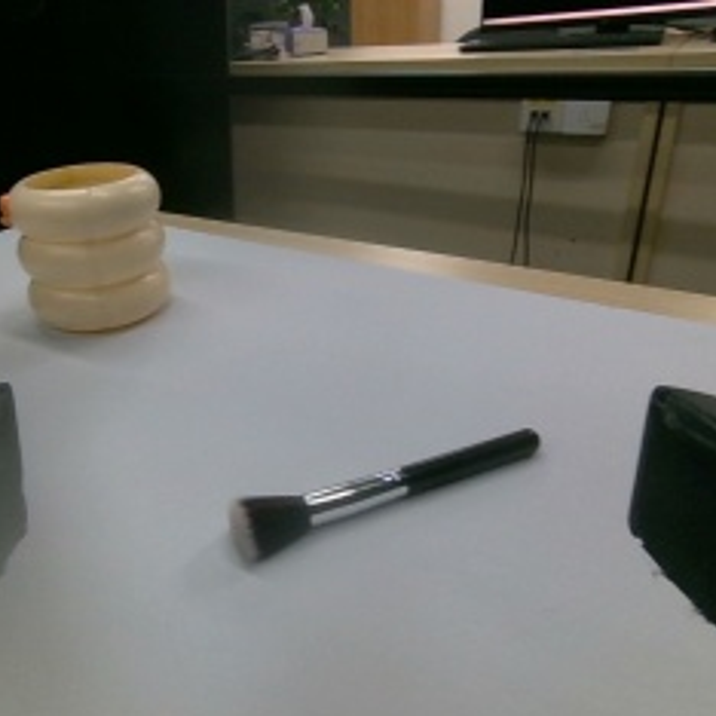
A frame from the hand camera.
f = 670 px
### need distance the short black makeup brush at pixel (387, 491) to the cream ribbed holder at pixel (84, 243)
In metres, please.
Approximately 0.260 metres

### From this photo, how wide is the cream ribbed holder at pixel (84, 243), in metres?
Approximately 0.096 metres

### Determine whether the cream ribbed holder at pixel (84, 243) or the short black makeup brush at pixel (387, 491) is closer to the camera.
The short black makeup brush

